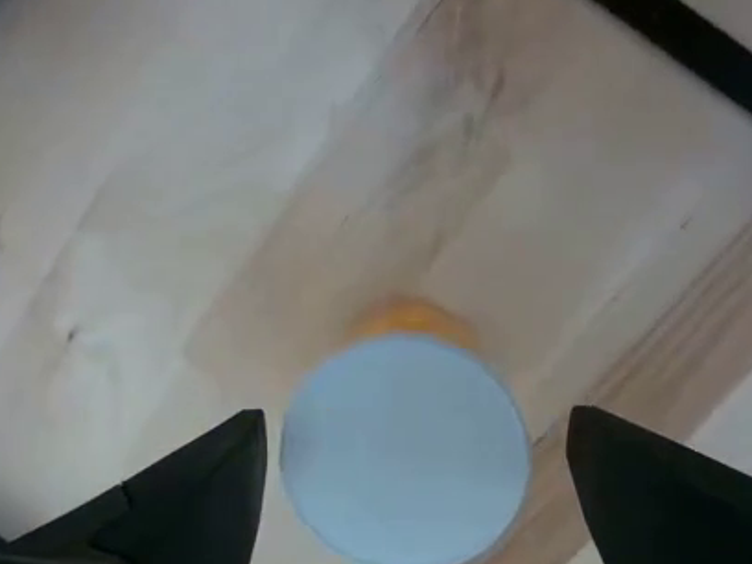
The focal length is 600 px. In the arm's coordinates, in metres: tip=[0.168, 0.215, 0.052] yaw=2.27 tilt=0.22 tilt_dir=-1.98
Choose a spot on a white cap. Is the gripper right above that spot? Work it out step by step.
White cap: at (404, 454)
Spot straight below the gripper: (417, 436)
Offset right in the image: about -0.003 m
Offset up in the image: about -0.003 m
Image right, in the arm's axes = (cos(yaw), sin(yaw)) = (cos(2.27), sin(2.27)) = (-0.644, 0.765)
Image up, in the arm's axes = (-sin(yaw), cos(yaw)) = (-0.765, -0.644)
Move = offset right * image right + offset up * image up = -0.003 * (-0.644, 0.765) + (-0.003) * (-0.765, -0.644) = (0.004, 0.000) m
Goal = tip + move = (0.168, 0.215) + (0.004, 0.000) = (0.172, 0.215) m
Distance to move = sqrt(0.004^2 + 0.000^2) = 0.004 m
Lined up (within 0.02 m)? 0.004 < 0.02, so yes
